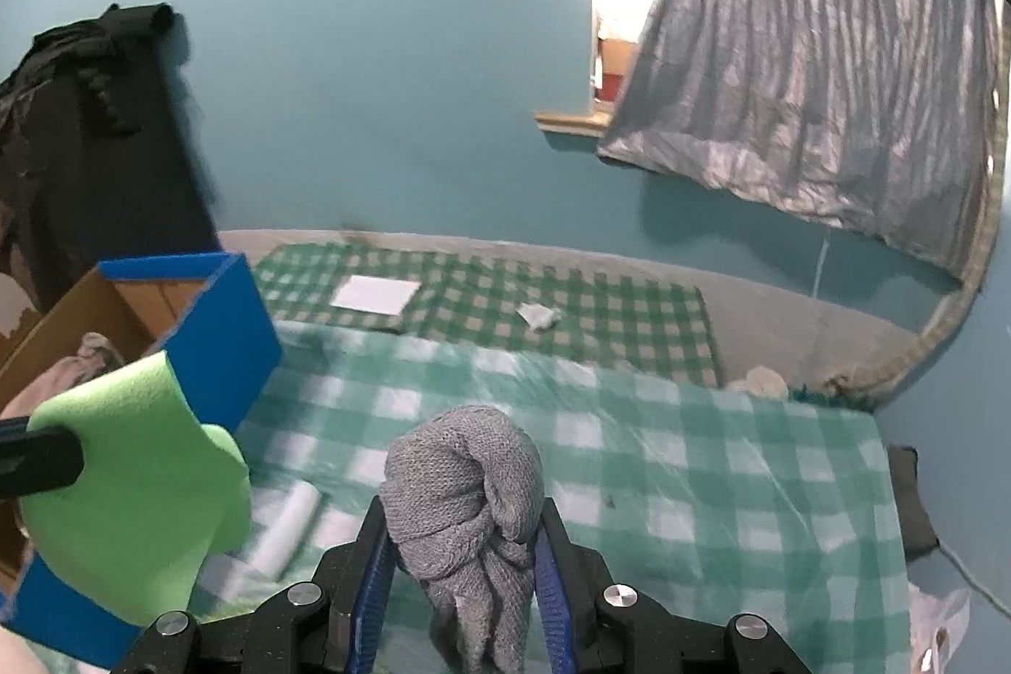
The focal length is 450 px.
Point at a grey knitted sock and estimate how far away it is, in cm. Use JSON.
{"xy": [463, 480], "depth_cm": 10.1}
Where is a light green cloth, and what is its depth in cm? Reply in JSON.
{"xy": [160, 497], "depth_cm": 13.0}
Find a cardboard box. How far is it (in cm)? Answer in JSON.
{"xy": [196, 309], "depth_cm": 26.1}
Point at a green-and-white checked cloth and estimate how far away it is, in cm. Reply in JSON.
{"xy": [625, 322], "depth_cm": 88.8}
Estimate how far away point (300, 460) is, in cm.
31.0
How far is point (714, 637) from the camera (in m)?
0.066
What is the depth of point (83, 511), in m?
0.107
